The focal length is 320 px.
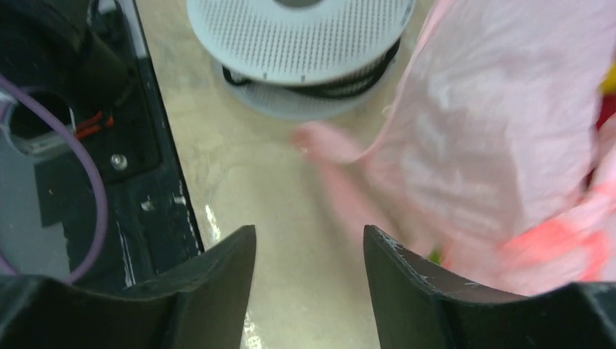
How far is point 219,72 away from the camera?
0.33m

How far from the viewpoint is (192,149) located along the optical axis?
11.95 inches

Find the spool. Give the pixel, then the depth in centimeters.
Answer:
(298,29), 25.7 centimeters

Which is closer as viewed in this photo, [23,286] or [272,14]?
[23,286]

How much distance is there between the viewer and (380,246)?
4.52 inches

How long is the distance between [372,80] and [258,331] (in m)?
0.24

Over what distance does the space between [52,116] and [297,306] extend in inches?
10.87

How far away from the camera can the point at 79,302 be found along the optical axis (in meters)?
0.04

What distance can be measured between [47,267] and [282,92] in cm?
26.3

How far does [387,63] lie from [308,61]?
0.09 m

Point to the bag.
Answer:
[494, 145]

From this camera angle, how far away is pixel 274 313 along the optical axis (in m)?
0.26

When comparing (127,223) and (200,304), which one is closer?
(200,304)

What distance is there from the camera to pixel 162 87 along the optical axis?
327mm

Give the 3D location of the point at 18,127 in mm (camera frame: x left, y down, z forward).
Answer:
(295, -51, 311)

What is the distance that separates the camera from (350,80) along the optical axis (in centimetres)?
28.7

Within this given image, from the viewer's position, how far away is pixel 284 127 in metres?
0.30

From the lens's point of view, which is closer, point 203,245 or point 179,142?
point 203,245

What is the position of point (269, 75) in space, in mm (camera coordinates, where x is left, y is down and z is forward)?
(34, -80, 245)
